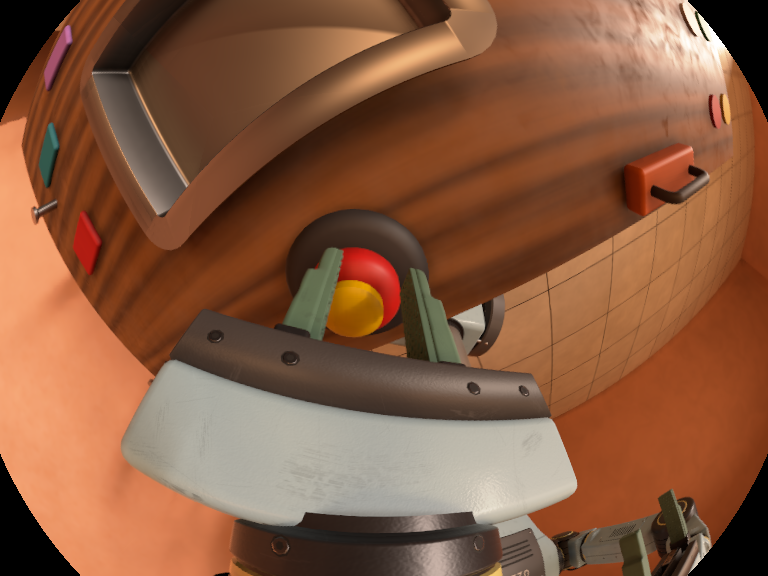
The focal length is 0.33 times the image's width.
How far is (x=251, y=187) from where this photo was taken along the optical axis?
16.3 centimetres

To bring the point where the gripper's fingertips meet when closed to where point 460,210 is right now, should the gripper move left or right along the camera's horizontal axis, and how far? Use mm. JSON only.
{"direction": "right", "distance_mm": 64}

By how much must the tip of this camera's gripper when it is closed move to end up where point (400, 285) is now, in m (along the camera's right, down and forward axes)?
(0.020, 0.007, 0.044)

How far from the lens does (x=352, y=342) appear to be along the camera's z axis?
0.813ft

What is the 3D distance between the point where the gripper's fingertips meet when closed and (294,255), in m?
0.071

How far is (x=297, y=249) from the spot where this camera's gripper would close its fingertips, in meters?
0.068

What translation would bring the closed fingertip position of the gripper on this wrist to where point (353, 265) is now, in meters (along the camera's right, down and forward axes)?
(-0.013, -0.006, 0.012)

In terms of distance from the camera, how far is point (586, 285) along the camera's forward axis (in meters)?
1.239

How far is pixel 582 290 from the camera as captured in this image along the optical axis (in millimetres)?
1259

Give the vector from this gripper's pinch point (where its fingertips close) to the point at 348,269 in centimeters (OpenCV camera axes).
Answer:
(-1.7, -0.3, 1.2)

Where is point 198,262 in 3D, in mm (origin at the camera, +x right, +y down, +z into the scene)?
(-177, -24, 194)

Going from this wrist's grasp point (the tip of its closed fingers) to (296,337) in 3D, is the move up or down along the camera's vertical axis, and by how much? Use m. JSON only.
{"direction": "down", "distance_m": 0.022}

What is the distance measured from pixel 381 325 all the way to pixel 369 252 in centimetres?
5.7

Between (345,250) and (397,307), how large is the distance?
0.186ft

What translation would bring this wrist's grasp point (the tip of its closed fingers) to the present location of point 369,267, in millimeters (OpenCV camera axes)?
(-3, -4, 14)

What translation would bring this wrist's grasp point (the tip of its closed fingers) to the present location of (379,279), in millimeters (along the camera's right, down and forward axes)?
(4, 4, 17)

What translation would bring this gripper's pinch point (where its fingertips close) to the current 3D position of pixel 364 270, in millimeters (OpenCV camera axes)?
(-6, -2, 13)

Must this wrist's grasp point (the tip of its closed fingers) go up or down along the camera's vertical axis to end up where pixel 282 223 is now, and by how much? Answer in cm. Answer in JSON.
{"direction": "up", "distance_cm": 4.1}

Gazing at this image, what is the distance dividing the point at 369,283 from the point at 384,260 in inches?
0.92

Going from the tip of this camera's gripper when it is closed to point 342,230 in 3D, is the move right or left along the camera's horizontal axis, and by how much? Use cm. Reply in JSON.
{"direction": "left", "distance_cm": 2.2}
